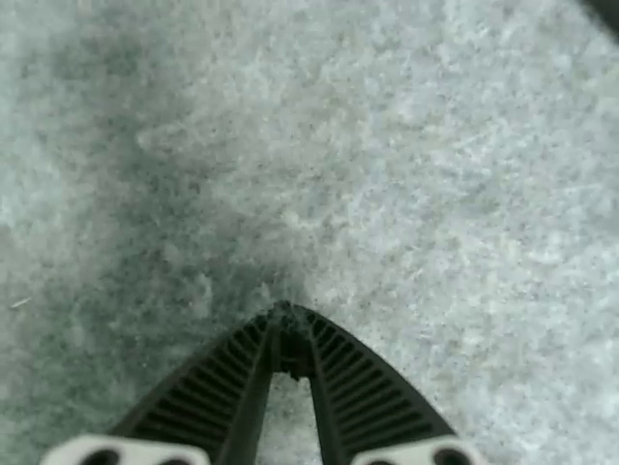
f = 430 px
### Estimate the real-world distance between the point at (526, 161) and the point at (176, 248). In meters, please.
0.112 m

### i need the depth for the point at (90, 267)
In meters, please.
0.135 m

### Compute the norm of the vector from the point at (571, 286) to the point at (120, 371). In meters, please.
0.137 m

